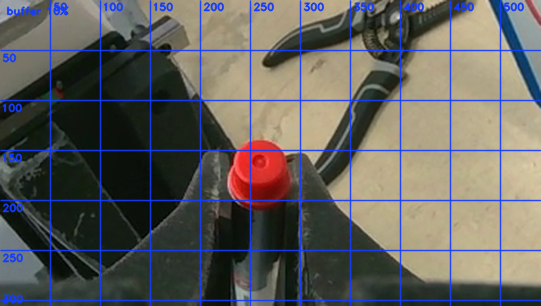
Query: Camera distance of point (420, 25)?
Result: 38.4 cm
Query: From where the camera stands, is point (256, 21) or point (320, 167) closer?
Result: point (320, 167)
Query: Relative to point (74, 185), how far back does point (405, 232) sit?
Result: 17.4 cm
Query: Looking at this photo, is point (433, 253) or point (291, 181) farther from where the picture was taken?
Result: point (433, 253)
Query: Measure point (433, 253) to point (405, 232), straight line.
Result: 2.3 cm
